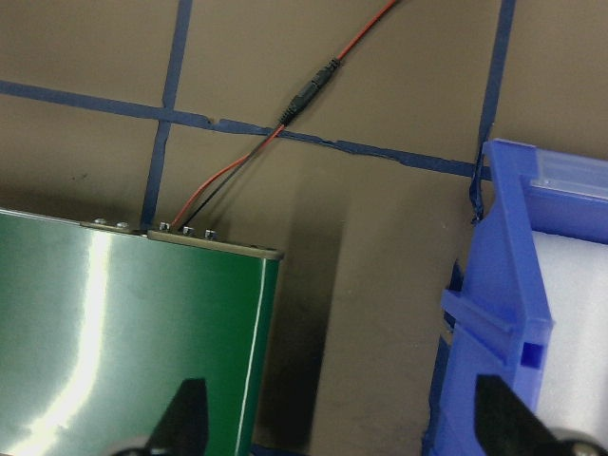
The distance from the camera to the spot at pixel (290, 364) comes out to 0.335 m.
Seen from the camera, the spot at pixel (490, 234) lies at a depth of 0.278 m.
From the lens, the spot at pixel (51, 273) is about 0.274 m away.
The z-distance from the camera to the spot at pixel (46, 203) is 0.346 m.
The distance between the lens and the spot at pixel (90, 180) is 0.344 m.
